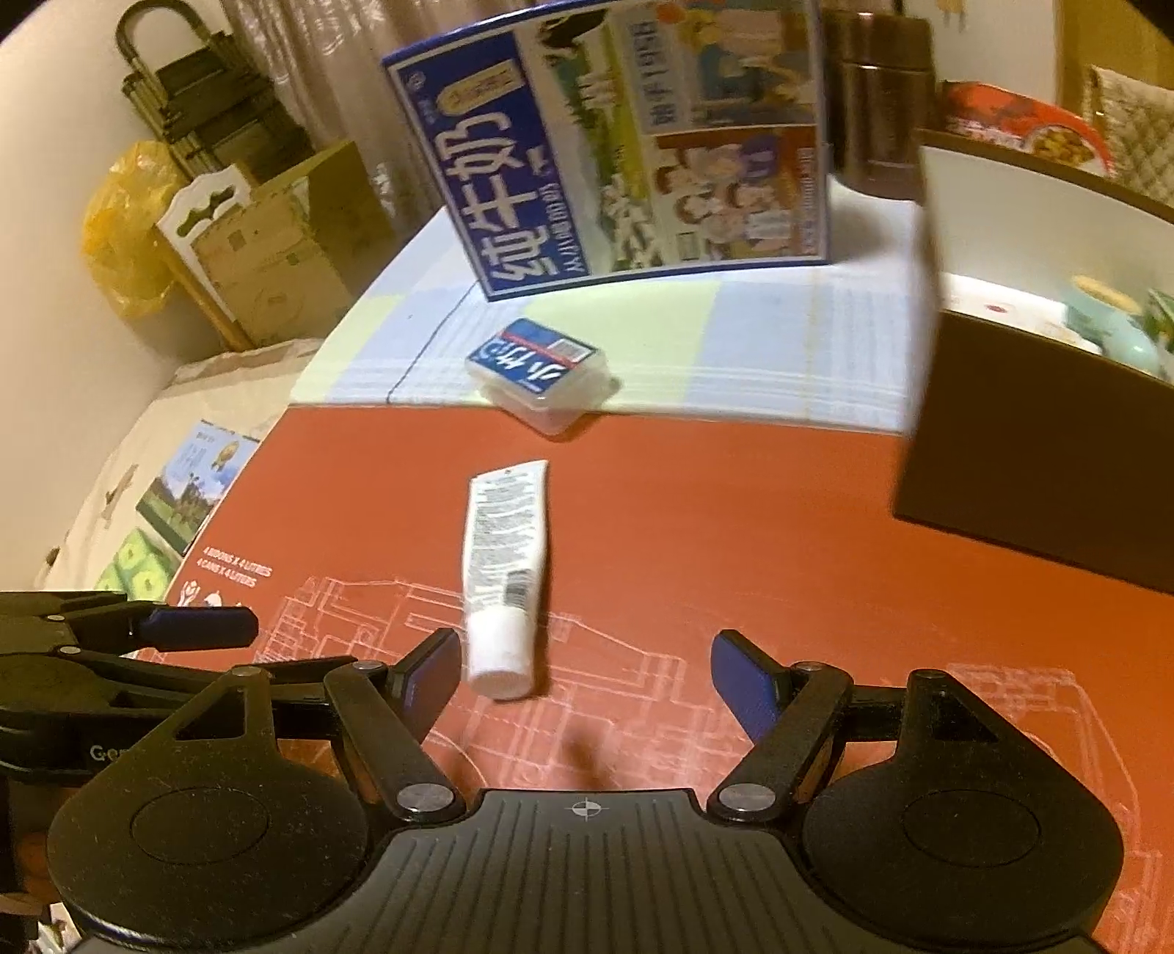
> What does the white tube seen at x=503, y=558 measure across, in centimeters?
3.8 centimeters
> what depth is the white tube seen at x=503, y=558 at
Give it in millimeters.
264 millimeters
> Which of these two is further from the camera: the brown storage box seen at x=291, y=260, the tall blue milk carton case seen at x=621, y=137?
The brown storage box
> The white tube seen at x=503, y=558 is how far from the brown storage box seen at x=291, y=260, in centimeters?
107.4 centimeters
